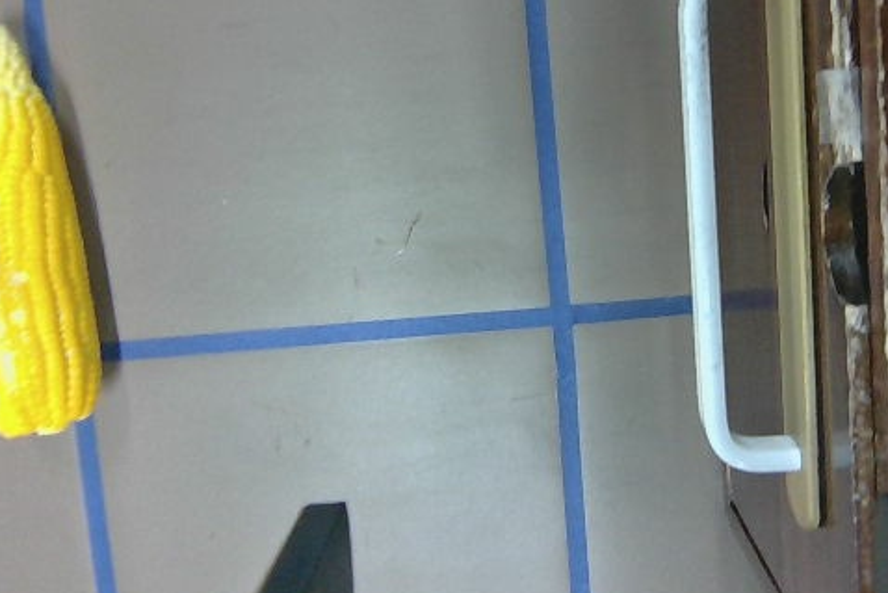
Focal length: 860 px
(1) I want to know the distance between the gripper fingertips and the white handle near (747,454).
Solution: approx 12.8cm
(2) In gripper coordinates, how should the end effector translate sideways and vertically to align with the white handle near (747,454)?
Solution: right: 5.3cm and down: 3.4cm
